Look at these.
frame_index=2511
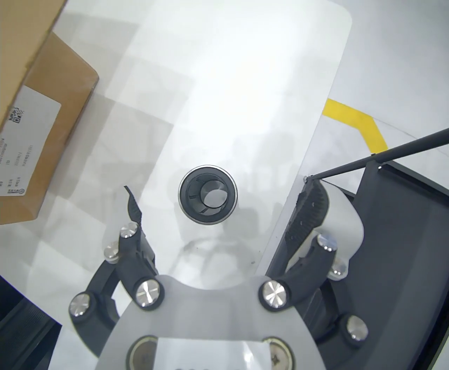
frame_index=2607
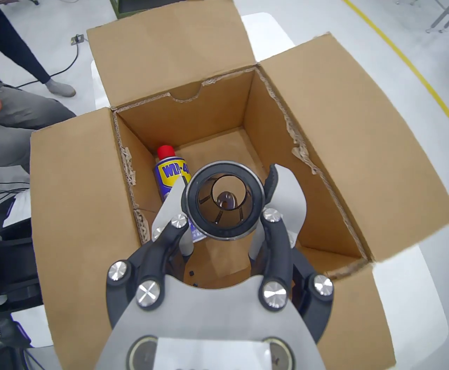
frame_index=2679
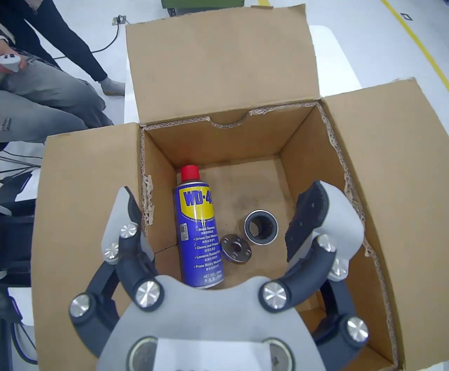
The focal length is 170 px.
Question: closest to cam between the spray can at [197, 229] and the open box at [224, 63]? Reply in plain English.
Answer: That's the open box.

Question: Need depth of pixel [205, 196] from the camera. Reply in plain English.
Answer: It's 27.5 cm away.

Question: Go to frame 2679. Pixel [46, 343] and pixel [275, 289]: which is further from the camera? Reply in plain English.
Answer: Pixel [46, 343], it's more distant.

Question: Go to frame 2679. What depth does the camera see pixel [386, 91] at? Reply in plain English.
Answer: Maybe 18.4 cm.

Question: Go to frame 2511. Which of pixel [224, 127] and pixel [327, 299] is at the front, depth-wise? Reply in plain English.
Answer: Pixel [327, 299] sits closer.

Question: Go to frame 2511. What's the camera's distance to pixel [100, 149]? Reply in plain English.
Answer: Somewhere near 23.0 cm.

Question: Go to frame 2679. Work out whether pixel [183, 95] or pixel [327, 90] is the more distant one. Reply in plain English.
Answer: Pixel [327, 90] is the farther one.

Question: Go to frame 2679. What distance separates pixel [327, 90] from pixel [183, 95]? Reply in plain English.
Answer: My estimate is 38.4 cm.

